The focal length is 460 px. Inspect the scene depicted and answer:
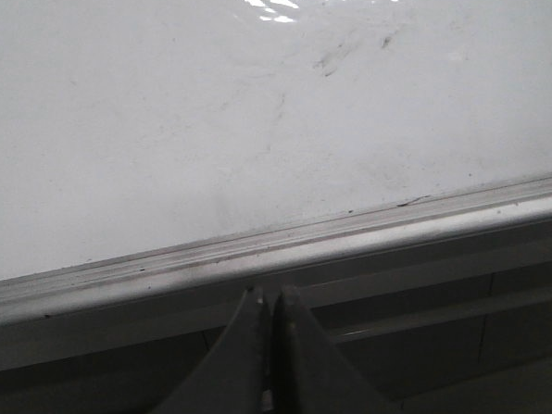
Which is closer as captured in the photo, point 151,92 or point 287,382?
point 287,382

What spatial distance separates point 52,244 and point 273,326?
0.134 meters

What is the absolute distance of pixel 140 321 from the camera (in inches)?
7.45

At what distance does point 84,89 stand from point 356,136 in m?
0.120

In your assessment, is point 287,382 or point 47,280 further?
point 47,280

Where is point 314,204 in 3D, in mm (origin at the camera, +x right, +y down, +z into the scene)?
(17, -1, 199)

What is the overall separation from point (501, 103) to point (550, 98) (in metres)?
0.022

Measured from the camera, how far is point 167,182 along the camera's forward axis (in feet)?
0.647

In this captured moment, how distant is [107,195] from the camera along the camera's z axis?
7.73 inches

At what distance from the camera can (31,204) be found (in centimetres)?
19.5

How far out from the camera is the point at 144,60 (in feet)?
0.652

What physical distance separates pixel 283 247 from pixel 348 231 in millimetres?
29

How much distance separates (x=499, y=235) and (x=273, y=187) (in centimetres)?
9.6

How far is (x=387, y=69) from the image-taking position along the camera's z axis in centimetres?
20.1

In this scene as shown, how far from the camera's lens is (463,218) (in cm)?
19.7

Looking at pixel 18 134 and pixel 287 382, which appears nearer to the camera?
pixel 287 382

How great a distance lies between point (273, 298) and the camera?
104 mm

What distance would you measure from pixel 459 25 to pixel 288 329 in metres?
0.172

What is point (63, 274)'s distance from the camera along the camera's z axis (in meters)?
0.196

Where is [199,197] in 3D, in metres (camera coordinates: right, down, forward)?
(-0.033, -0.004, 0.197)

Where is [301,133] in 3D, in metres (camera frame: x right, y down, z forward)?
(0.011, -0.032, 0.199)
